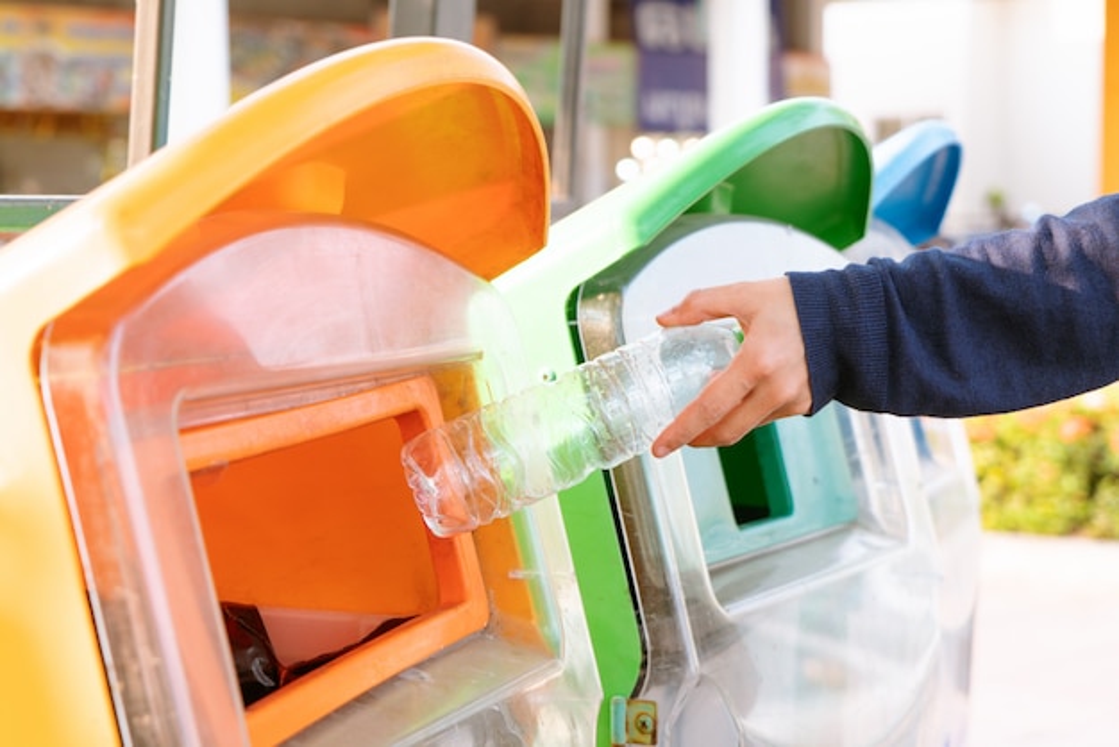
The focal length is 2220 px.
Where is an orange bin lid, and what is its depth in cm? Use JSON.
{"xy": [361, 156], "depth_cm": 121.9}
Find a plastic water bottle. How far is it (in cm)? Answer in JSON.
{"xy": [562, 428], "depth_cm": 132.3}
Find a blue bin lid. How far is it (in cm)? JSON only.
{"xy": [916, 179], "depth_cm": 199.7}
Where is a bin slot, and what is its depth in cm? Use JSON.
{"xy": [774, 485], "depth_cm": 160.5}
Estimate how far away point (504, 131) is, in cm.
126.6
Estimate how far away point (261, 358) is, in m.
1.133
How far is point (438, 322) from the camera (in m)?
1.250
